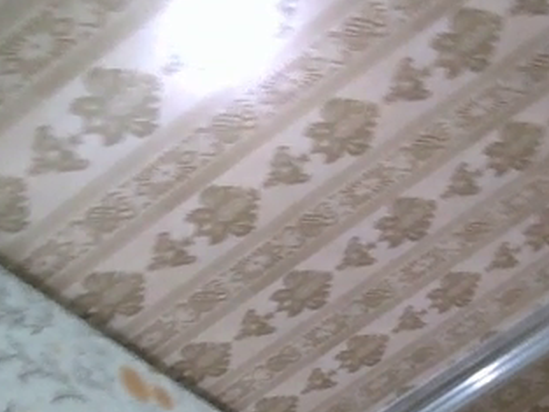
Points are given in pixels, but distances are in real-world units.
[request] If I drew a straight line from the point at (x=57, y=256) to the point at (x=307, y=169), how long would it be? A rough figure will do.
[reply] Around 24cm
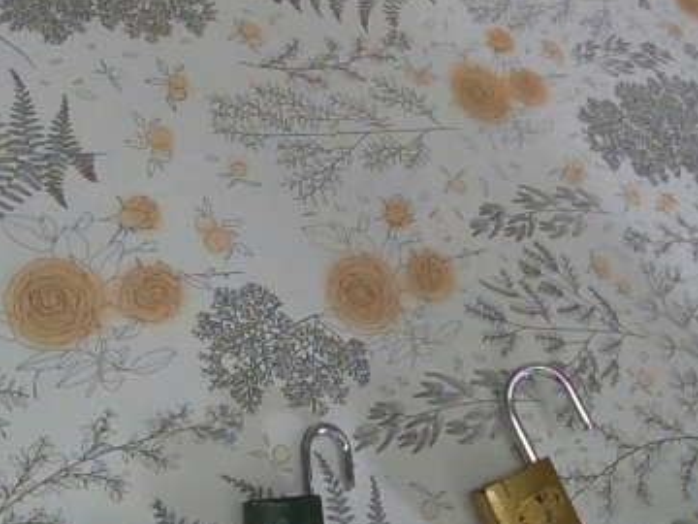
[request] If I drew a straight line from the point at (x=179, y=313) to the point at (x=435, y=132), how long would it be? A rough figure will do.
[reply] Around 20cm
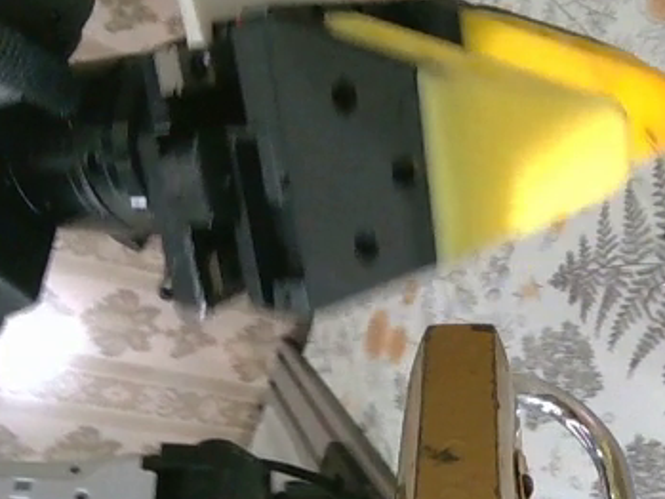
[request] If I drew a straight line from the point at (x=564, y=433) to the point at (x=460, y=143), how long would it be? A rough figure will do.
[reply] Around 25cm
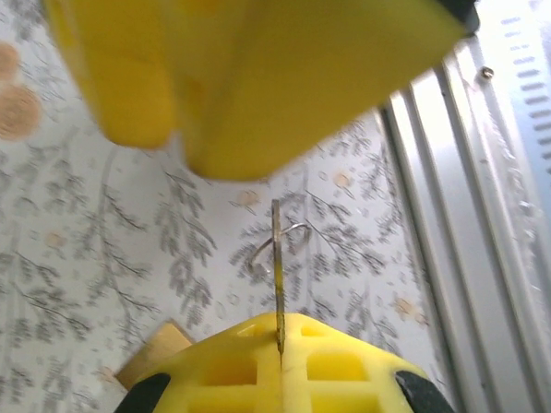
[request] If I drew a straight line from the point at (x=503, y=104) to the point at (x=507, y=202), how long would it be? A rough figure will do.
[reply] Around 7cm
